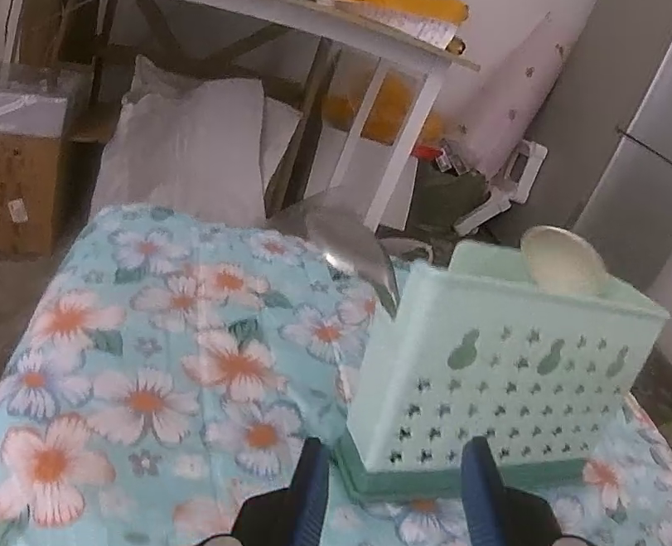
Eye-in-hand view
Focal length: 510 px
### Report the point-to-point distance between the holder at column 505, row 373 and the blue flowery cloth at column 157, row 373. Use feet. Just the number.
0.6

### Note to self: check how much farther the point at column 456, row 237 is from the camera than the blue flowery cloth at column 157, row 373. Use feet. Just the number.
5.9

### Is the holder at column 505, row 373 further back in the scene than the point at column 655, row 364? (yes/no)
no

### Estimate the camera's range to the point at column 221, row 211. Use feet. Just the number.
4.7

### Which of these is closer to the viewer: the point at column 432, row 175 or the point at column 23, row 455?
point at column 23, row 455

